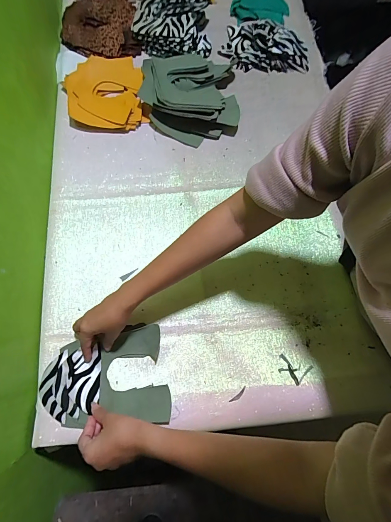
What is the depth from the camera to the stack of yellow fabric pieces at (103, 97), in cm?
63.3
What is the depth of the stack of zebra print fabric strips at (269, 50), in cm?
66.8
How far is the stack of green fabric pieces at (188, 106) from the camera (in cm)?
62.4
